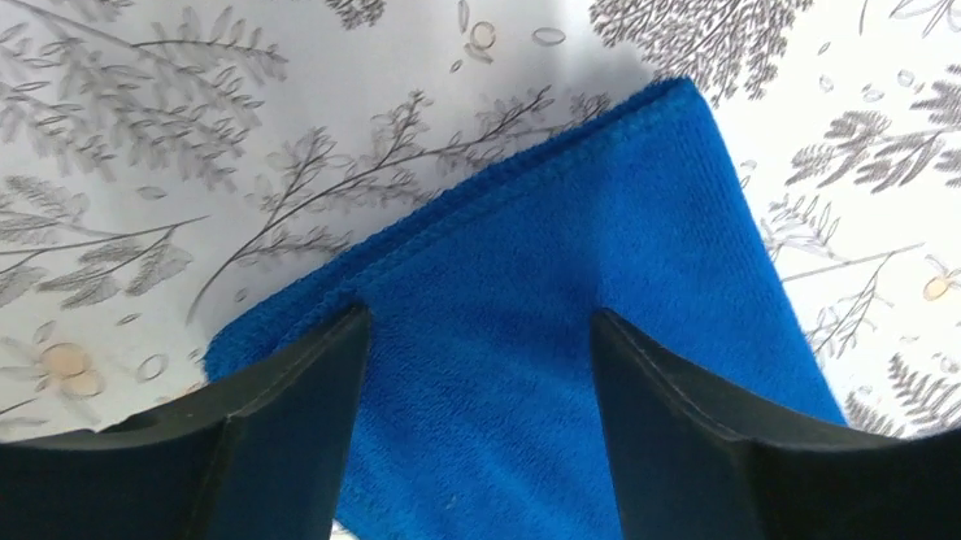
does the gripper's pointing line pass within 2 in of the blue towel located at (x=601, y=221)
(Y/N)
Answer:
Y
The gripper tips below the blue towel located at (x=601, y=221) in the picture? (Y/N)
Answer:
Y.
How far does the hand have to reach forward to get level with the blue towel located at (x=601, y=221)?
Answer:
To be level with the blue towel located at (x=601, y=221), the gripper must still advance 2 cm.
